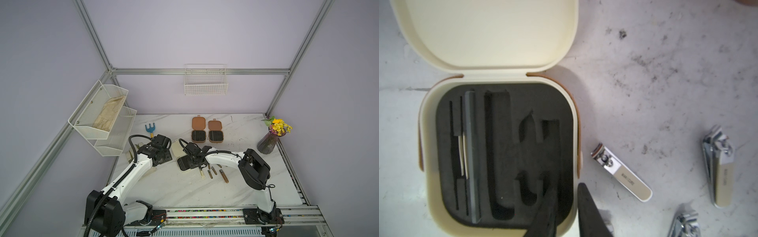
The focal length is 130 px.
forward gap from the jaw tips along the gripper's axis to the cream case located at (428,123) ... 1.5 cm
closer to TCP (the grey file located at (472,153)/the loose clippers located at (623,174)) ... the loose clippers
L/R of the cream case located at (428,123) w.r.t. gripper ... left
